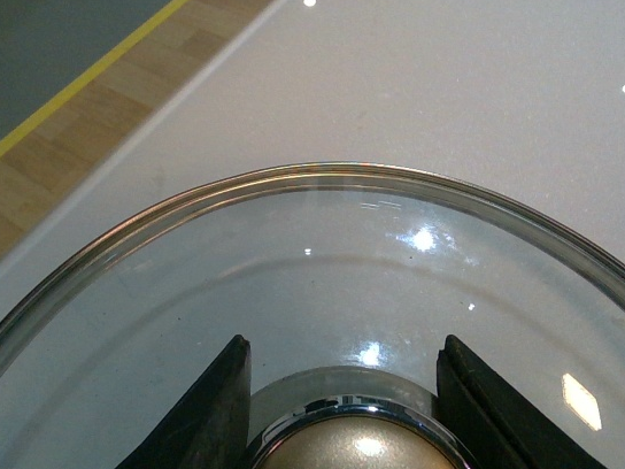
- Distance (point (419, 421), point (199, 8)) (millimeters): 1745
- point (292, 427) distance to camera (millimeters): 73
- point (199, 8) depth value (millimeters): 1573
